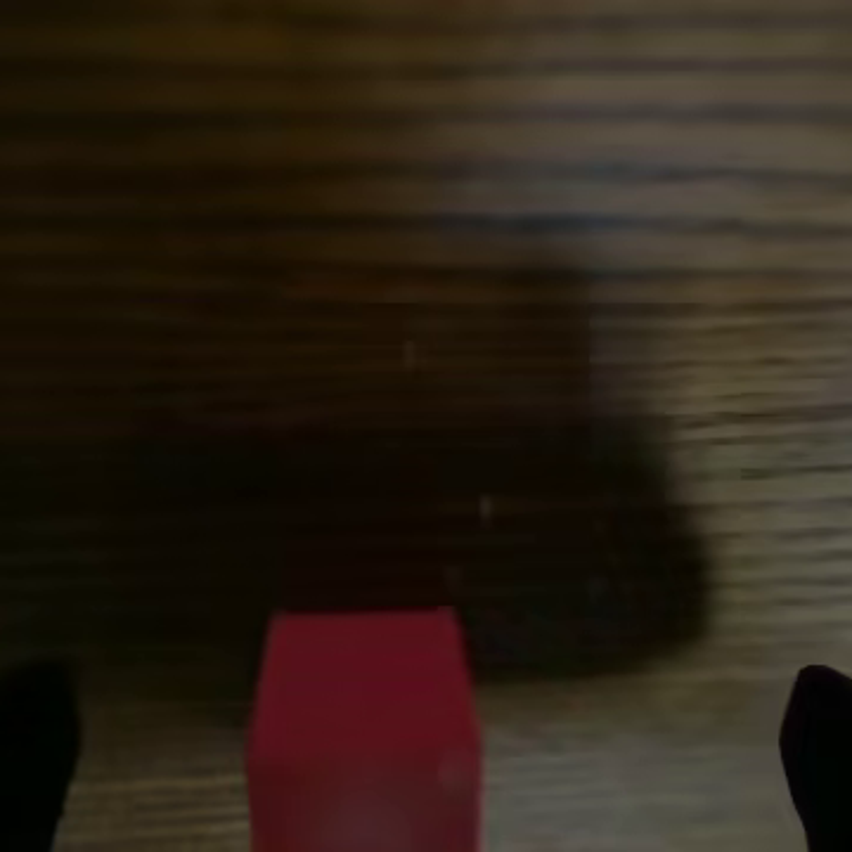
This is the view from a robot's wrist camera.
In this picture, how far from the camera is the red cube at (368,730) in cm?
roughly 8.7 cm
